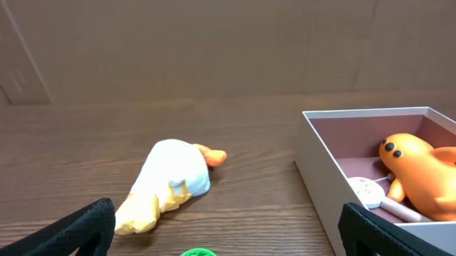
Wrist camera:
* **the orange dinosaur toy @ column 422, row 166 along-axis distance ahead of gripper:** 16.3 centimetres
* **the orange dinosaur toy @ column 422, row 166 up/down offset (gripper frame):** Down: 9.3 centimetres
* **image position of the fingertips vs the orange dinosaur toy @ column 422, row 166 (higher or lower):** Lower
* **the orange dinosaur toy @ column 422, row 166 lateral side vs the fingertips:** Right
